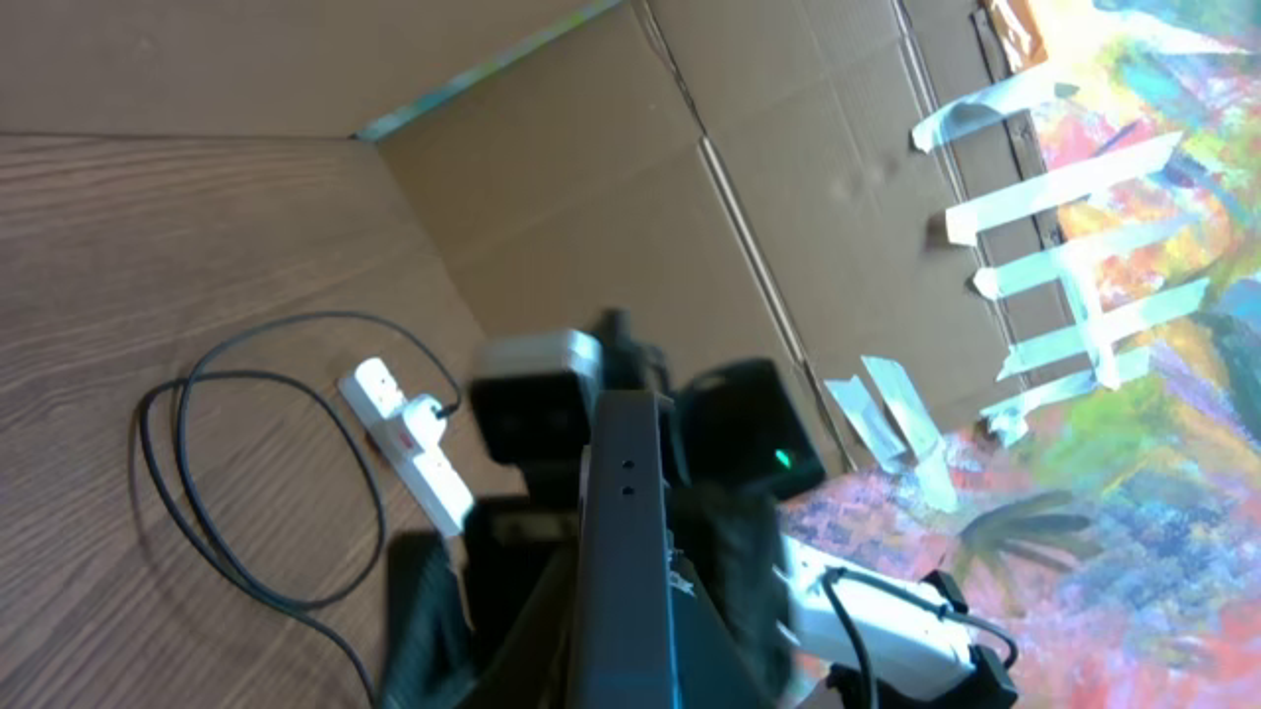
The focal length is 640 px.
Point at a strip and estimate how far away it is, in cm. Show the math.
Pixel: (1096, 174)
Opposite edges: (948, 231), (1173, 149)
Span in pixels = sqrt((1173 - 948)**2 + (231 - 149)**2) = 239 px
Physical span ~ 32.6 cm
Distance = focal length * physical span / span in pixels = 640 * 32.6 / 239 = 87.3 cm
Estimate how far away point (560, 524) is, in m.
0.25
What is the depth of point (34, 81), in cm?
39.2
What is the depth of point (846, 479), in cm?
108.5
